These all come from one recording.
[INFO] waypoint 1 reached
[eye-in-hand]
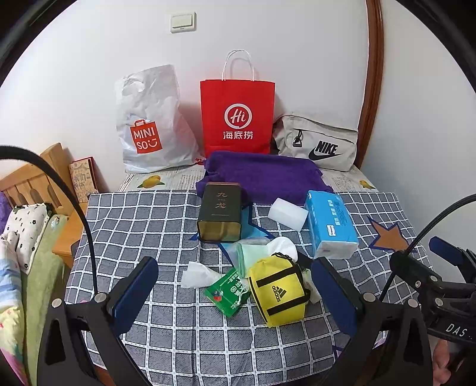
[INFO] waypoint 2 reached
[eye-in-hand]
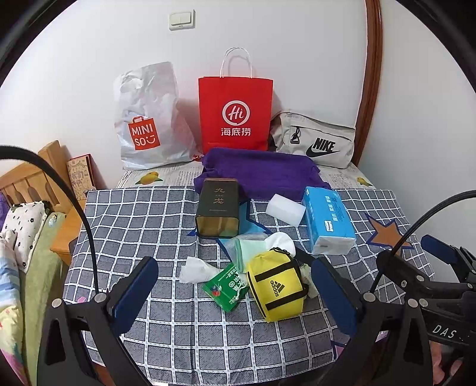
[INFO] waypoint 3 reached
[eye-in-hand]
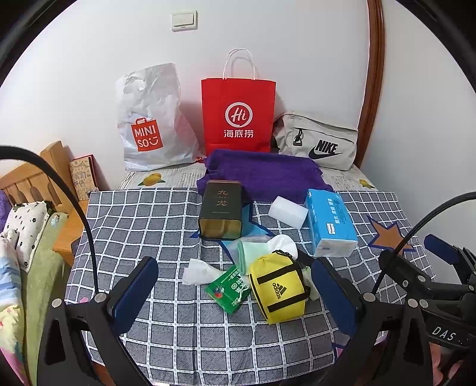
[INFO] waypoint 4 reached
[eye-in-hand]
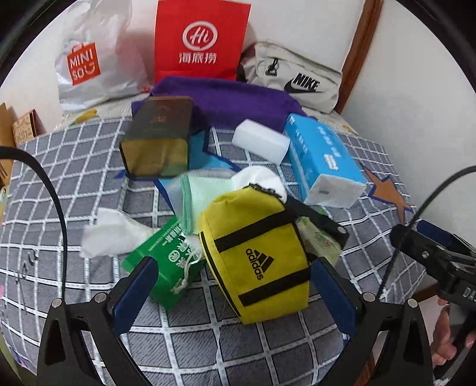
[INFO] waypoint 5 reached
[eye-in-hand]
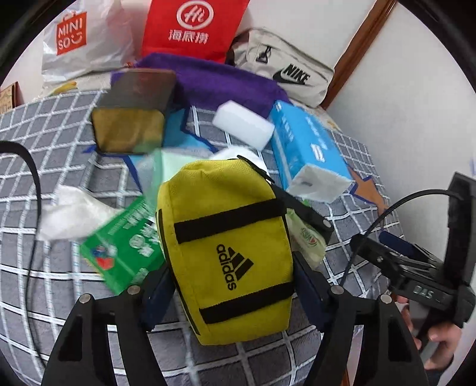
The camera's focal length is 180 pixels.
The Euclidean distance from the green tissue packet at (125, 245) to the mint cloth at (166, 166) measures 3.0 in.
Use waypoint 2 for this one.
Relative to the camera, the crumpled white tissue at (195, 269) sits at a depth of 10.6 in.
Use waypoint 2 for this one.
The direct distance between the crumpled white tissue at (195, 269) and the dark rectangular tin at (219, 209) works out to 4.6 in.
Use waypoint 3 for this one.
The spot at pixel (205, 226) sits 13.3 in from the camera.
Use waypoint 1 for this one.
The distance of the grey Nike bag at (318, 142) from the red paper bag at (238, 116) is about 11.4 in.
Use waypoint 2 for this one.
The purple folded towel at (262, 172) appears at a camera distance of 21.2 in.
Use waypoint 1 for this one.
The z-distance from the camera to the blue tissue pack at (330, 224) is 12.5 in.
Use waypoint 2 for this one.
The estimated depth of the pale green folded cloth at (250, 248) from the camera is 12.3 in.
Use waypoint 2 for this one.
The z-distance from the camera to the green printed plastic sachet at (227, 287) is 10.5 in.
